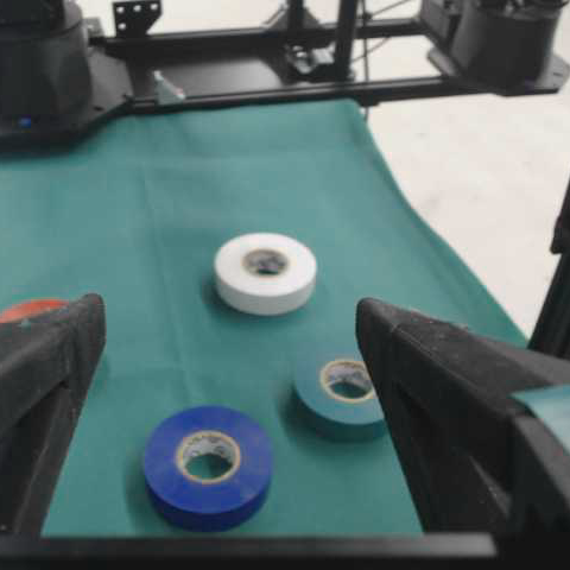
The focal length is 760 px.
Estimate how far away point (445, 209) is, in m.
2.179
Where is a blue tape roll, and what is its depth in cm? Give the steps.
Location: (209, 505)
Opposite edges: (144, 469), (271, 469)
Size in pixels = 271 - 144 = 127 px
Real size ~ 7.2 cm
Distance from the camera = focal length * real size / size in pixels = 760 * 7.2 / 127 = 43.1 cm
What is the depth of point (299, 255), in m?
0.582
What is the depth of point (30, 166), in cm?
70.7
